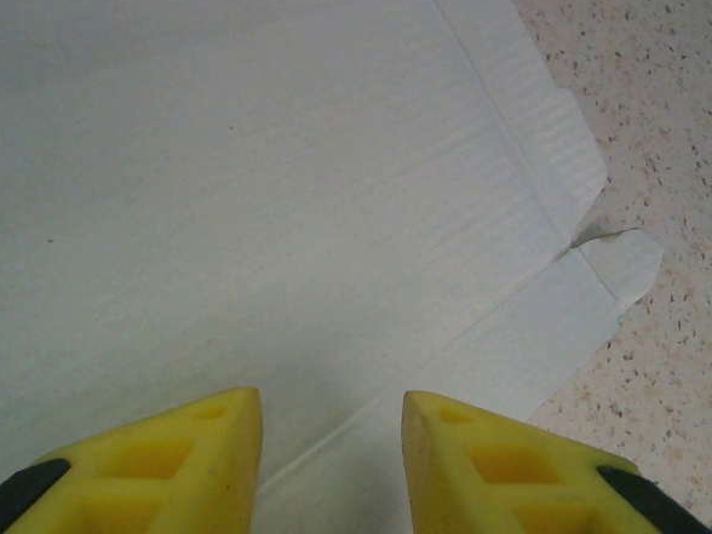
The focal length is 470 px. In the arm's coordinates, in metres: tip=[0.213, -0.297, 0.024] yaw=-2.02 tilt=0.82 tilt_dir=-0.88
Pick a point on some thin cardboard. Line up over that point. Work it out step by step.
Thin cardboard: pixel (302, 176)
Going straight down, the gripper lands at: (308, 410)
Offset right in the picture: about -0.004 m
Offset up in the picture: about 0.055 m
Picture right, in the arm's axes = (cos(yaw), sin(yaw)) = (cos(-2.02), sin(-2.02)) = (-0.434, -0.901)
Picture up, in the arm's axes = (-sin(yaw), cos(yaw)) = (0.901, -0.434)
Move = offset right * picture right + offset up * picture up = -0.004 * (-0.434, -0.901) + 0.055 * (0.901, -0.434) = (0.051, -0.020) m
Goal = tip + move = (0.213, -0.297) + (0.051, -0.020) = (0.264, -0.317) m
Length of the move = sqrt(0.051^2 + (-0.020)^2) = 0.055 m
Lined up to begin with (within 0.02 m)? 0.055 >= 0.02, so no
